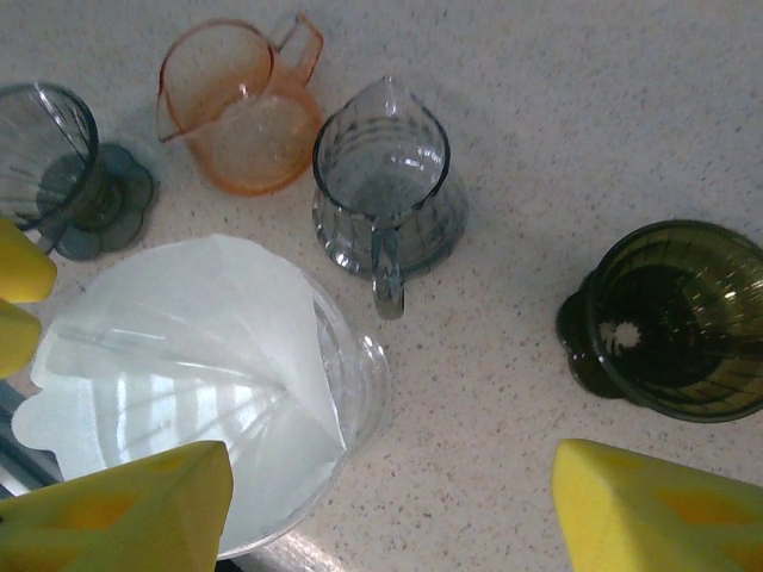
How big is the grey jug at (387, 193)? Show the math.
Physical span ≈ 11.7 cm
Opposite edges: (325, 122), (445, 259)
Apparent span = sqrt((445 - 325)^2 + (259 - 122)^2) = 182 px
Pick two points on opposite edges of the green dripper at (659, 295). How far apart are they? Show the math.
Physical span ≈ 9.9 cm
Opposite edges: (659, 222), (659, 411)
Apparent span = 411 - 222 = 189 px
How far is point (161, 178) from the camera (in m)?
0.37
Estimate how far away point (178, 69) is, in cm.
31.7
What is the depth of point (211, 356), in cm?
20.1
